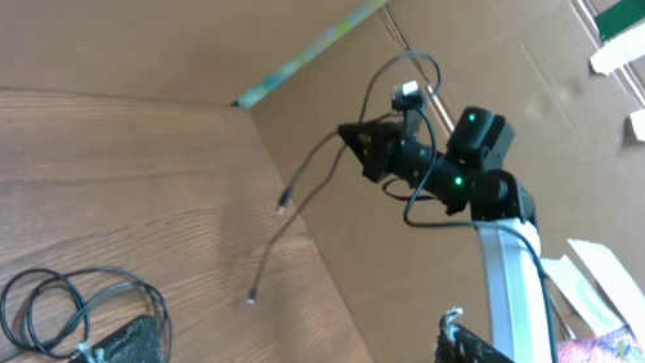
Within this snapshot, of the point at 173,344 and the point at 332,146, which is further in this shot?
the point at 332,146

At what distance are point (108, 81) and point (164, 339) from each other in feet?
1.500

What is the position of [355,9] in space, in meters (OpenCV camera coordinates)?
(0.075, -0.390, 0.962)

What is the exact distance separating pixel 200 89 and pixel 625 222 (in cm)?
89.3

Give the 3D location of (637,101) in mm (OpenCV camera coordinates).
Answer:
(566, -144, 774)

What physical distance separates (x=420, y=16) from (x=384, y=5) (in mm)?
88

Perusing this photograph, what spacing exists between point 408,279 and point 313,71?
560 mm

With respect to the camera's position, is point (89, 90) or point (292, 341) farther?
point (292, 341)

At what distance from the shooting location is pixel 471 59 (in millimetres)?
886

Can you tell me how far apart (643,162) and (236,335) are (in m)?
0.801

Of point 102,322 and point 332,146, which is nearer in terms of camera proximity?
point 102,322

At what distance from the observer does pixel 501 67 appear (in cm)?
86.4

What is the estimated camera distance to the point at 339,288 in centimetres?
107.7

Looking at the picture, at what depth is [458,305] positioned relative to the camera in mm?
947

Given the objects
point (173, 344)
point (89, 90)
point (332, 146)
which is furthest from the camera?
point (332, 146)

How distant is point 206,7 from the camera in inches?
27.15

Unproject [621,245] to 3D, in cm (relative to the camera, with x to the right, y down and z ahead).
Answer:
(56.1, 12.0, 80.3)

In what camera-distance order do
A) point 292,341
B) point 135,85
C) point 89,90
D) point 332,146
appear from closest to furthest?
point 89,90, point 135,85, point 292,341, point 332,146

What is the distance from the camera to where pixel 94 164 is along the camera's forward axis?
2.226 feet

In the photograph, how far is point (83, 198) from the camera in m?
0.631

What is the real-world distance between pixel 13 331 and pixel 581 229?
94.5 centimetres

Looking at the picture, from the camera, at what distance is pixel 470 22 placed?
0.882m

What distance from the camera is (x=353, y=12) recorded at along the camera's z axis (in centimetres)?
96.2
